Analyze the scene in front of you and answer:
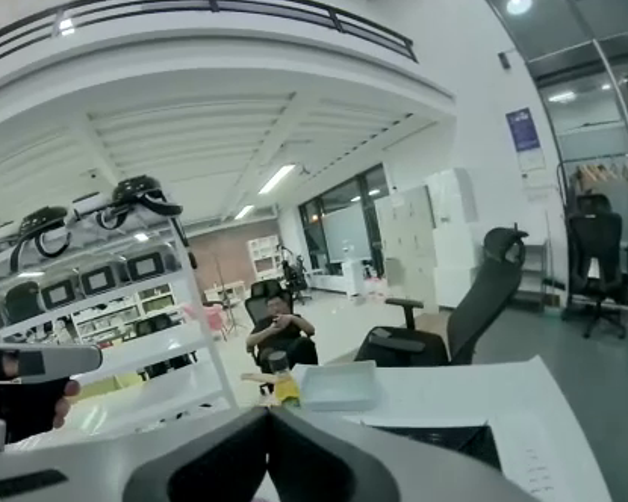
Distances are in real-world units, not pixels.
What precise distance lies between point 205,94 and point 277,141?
1.098m

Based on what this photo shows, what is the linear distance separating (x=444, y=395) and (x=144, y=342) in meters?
1.705

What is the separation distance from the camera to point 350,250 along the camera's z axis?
4.965 m

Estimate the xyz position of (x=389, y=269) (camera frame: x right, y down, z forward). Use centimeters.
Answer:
(113.4, 26.1, 343.2)

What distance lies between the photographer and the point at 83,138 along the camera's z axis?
4.040 feet

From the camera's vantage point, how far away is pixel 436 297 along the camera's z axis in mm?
2871

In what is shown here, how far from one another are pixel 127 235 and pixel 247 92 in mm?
1629

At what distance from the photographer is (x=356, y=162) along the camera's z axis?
425.0 centimetres

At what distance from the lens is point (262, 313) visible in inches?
86.38

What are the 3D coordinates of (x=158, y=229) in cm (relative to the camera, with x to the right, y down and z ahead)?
(-115.8, -20.9, 149.9)

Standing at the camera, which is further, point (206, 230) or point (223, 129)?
point (206, 230)

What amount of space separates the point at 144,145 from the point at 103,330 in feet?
16.501

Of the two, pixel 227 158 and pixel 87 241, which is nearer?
pixel 87 241

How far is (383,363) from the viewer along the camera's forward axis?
1.061 metres

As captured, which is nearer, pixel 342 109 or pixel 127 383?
pixel 127 383

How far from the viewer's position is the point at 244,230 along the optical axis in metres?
5.610

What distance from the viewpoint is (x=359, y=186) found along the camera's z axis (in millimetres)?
4628
